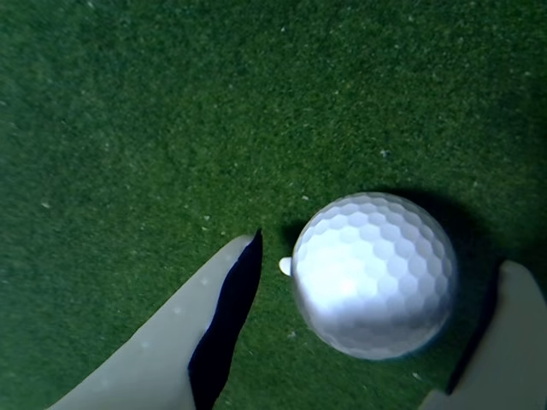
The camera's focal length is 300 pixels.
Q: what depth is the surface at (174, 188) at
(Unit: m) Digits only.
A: 0.111
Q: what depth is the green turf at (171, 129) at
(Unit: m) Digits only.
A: 0.101
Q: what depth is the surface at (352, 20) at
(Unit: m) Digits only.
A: 0.087
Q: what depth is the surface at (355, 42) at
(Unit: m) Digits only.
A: 0.090
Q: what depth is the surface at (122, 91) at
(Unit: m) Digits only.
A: 0.096
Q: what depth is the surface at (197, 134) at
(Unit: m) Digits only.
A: 0.102
